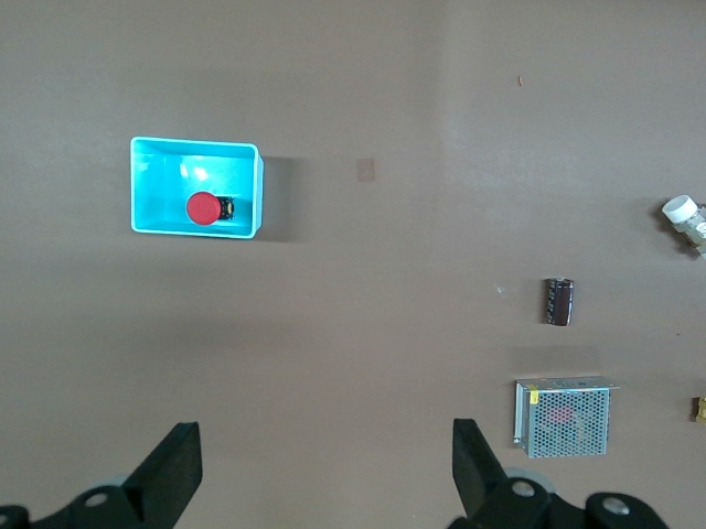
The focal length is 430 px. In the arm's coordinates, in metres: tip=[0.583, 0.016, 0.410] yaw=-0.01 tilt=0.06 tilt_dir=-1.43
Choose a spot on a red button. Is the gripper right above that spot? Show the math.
Red button: pixel (202, 206)
Spot straight below the gripper: (346, 268)
Error right in the image ≈ -0.161 m
Error up in the image ≈ 0.087 m
Image right, in the arm's axes = (cos(yaw), sin(yaw)) = (cos(-0.01), sin(-0.01)) = (1.000, -0.010)
Image up, in the arm's axes = (-sin(yaw), cos(yaw)) = (0.010, 1.000)
Move = error right × image right + error up × image up = -0.161 × (1.000, -0.010) + 0.087 × (0.010, 1.000) = (-0.160, 0.089) m
Goal = tip + move = (0.583, 0.016) + (-0.160, 0.089) = (0.423, 0.105) m
Length of the move = √((-0.160)² + 0.089²) = 0.183 m
Lined up (within 0.02 m)? 0.183 ≥ 0.02, so no
